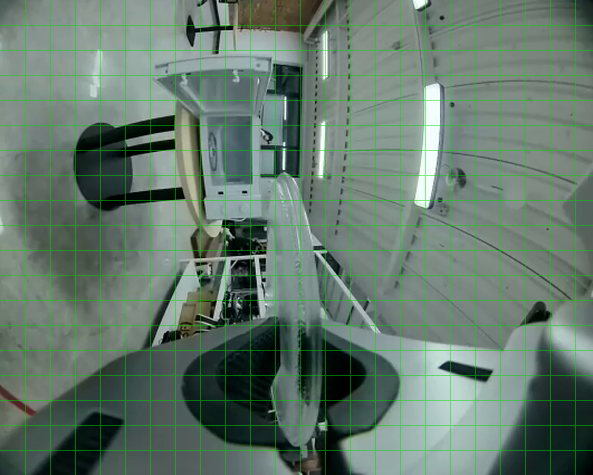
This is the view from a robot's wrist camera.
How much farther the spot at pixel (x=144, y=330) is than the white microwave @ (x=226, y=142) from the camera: 0.41 metres.
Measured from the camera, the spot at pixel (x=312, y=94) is 4.28 metres away.
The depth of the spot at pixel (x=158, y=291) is 1.38 metres.
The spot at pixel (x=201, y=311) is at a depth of 1.52 metres.
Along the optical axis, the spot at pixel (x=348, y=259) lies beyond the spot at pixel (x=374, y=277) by 0.80 metres.
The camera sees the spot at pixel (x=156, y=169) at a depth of 1.43 metres.
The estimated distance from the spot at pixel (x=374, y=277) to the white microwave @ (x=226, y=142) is 3.03 metres.
